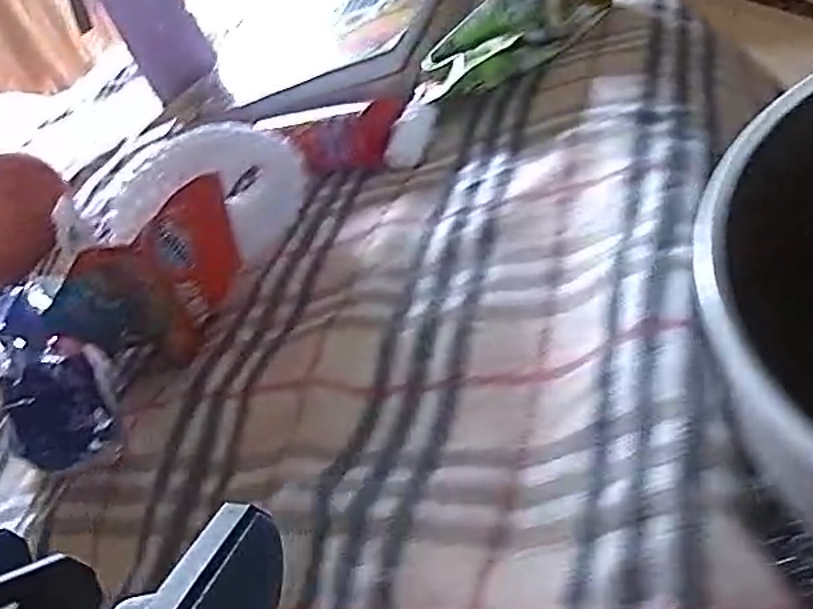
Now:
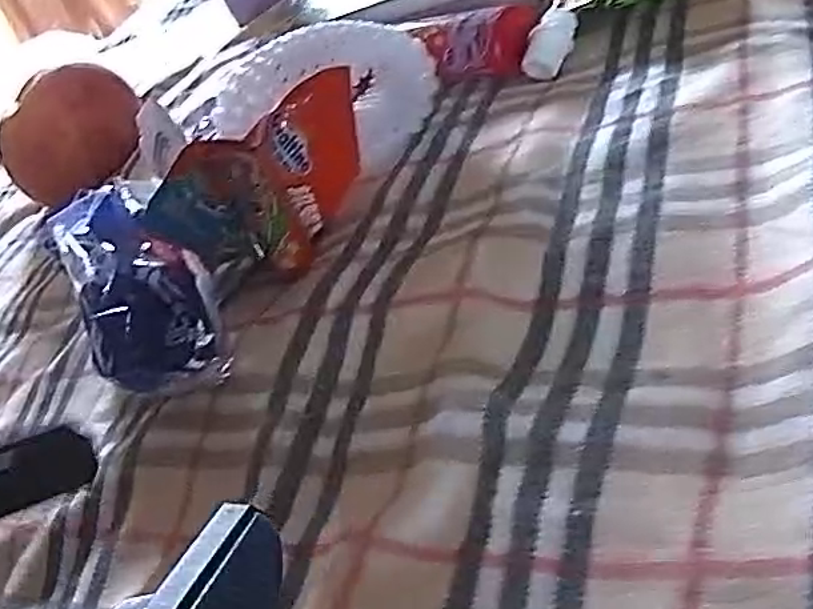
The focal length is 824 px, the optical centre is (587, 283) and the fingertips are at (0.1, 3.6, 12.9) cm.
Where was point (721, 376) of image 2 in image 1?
[512, 457]
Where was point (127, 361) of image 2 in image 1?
[37, 446]
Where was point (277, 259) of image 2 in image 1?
[167, 348]
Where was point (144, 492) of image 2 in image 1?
[58, 557]
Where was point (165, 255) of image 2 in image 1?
[69, 349]
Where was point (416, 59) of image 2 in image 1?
[286, 157]
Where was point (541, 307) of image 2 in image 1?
[374, 393]
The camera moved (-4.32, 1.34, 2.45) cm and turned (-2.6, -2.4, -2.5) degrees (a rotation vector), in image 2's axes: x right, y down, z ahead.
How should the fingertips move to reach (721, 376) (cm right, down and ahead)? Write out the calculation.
Same point in image 1: (512, 457)
Lens distortion: small
Corrected for the turn = (512, 457) rotated by (2.6, 2.4, 2.5) degrees = (541, 415)
Shift in x = 541 - 721 = -180 px
Pixels from centre = 541 - 587 = -46 px
Depth = (focal length · move right - pixels from centre · move ahead) / shift = (824 · (-4.32) - (-46) · 2.45) / (-180) = (-3559.68 - (-112.7)) / (-180) = -3446.98 / (-180) = 19.1 cm
Right of the camera = (x - centre x) · depth / focal length = (721 - 587) · 19.1 / 824 = 3.1 cm
Down from the camera = (y - centre y) · depth / focal length = (376 - 283) · 19.1 / 824 = 2.2 cm
Offset = (right, down, depth) - fingertips = (3.1, 2.2, 19.1) - (0.1, 3.6, 12.9) = (3.0, -1.4, 6.2) cm
Is that point where the fingertips would close? no
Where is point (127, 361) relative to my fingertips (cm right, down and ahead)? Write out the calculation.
Same point in image 1: (37, 446)
Lens distortion: too large to triangulate
Depth by eye ≈ 21.6 cm
Right of the camera ≈ -13.7 cm
Down from the camera ≈ 2.3 cm
Offset = (right, down, depth) - fingertips = (-13.7, 2.3, 21.6) - (0.1, 3.6, 12.9) = (-13.8, -1.3, 8.7) cm
Is that point where the fingertips would close? no
